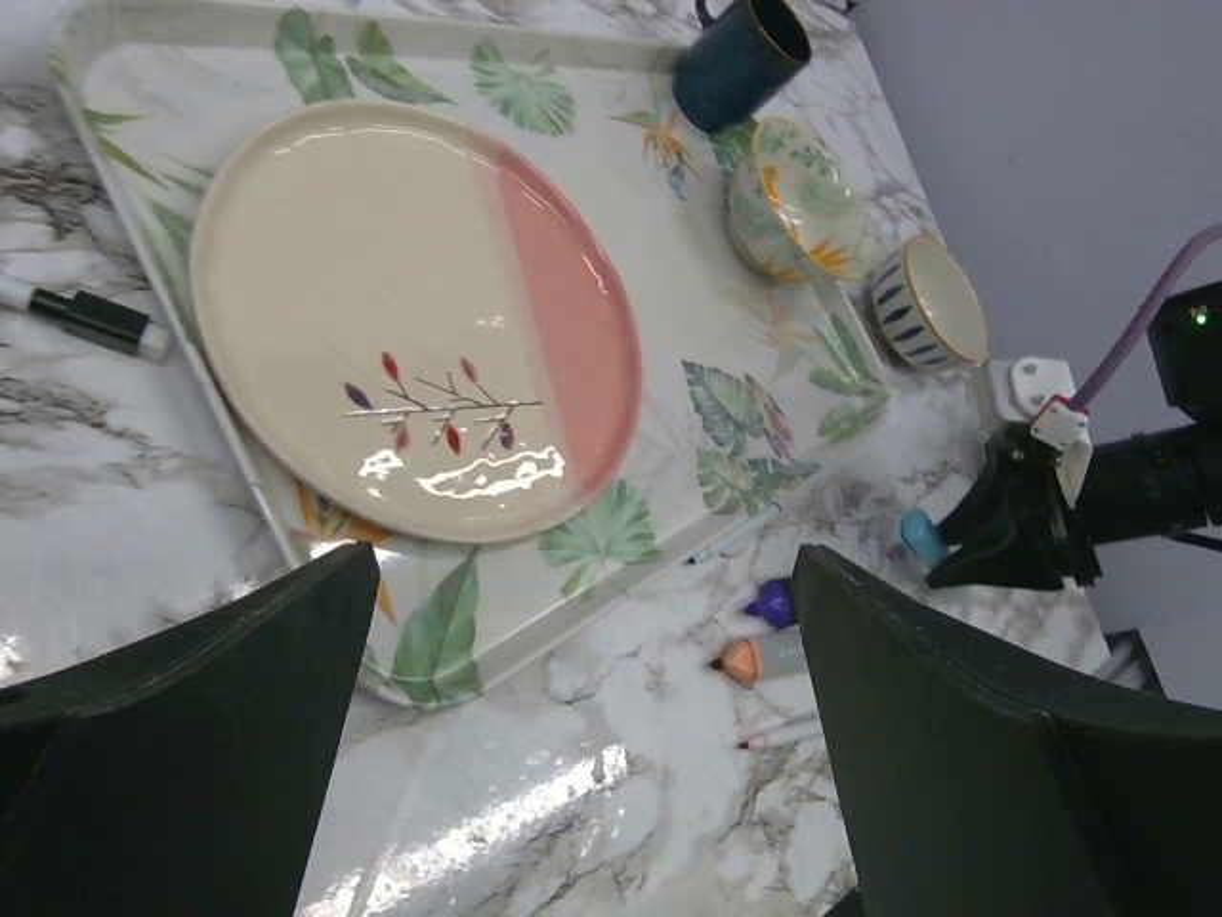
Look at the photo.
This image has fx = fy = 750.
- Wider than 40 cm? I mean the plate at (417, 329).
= No.
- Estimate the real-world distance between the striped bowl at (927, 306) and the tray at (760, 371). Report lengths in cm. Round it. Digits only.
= 20
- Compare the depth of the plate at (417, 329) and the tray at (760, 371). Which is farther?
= tray
